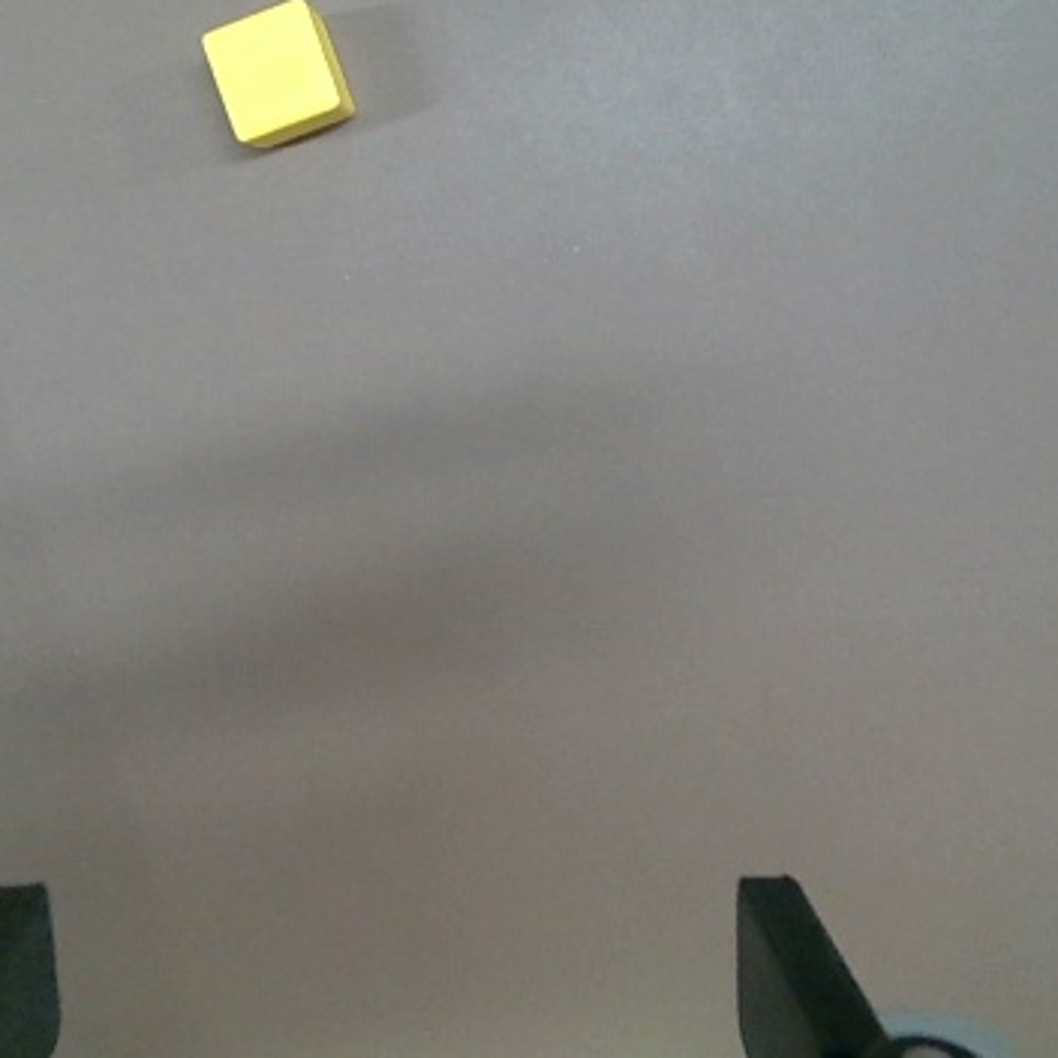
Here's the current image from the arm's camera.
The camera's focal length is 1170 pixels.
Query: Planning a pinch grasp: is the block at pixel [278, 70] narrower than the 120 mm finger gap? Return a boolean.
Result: True
